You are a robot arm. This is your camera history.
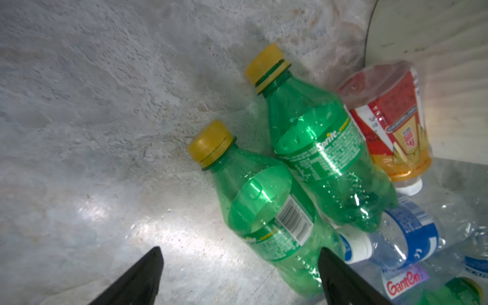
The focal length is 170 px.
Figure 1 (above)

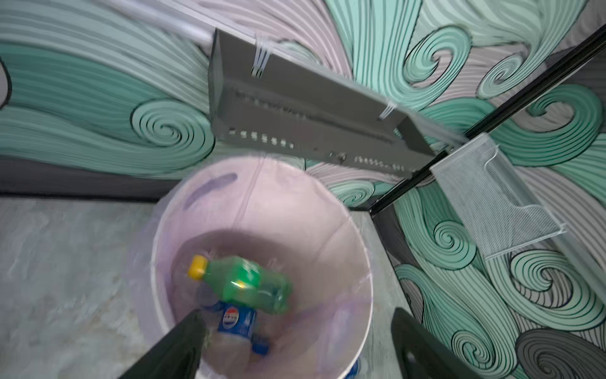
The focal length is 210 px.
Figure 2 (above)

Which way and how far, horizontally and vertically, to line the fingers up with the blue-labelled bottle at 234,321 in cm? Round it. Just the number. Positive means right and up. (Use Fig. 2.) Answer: (-10, -23)
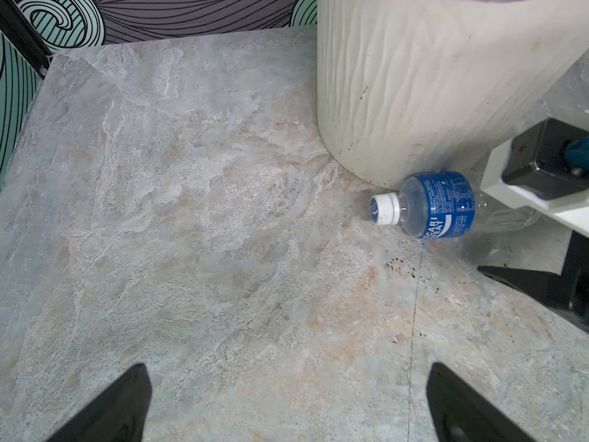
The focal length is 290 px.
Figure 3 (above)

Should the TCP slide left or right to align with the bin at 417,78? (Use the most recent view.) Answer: right
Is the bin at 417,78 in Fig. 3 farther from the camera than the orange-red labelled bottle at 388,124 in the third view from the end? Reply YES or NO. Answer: YES
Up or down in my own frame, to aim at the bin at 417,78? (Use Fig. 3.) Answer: up
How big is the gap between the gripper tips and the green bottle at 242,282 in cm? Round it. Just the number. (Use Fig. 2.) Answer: 27
